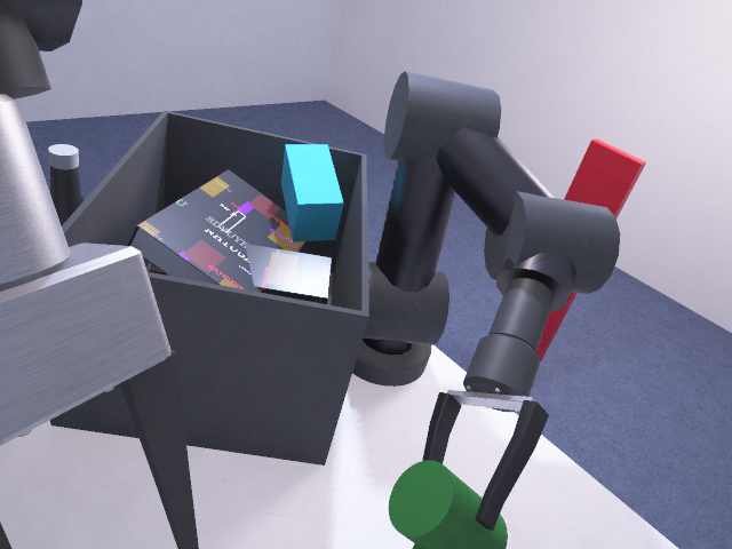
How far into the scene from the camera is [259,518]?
0.595m

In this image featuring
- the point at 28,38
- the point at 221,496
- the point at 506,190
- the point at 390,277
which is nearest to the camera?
the point at 28,38

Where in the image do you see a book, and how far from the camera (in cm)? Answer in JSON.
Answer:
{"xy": [214, 232], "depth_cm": 69.3}

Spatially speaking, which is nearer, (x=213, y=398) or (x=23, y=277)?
(x=23, y=277)

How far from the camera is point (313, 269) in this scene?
2.306 feet

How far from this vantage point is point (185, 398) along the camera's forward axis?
0.607 meters

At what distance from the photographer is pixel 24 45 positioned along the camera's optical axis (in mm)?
202

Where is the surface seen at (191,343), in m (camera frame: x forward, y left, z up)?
(0.566, 0.169, -0.067)

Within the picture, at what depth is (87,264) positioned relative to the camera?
230 mm

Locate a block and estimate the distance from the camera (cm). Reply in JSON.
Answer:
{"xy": [311, 192], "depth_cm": 73.3}

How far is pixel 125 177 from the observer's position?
69.9cm

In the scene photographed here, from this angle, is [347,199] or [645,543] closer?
[645,543]

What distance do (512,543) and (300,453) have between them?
0.832 ft

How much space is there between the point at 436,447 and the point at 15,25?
49.6 centimetres

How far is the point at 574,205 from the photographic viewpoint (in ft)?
2.148

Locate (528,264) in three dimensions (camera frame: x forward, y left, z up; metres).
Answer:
(0.620, -0.173, 0.010)

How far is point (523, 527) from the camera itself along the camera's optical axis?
0.660 metres

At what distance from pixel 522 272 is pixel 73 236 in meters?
0.458

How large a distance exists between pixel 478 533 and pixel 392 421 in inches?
10.18
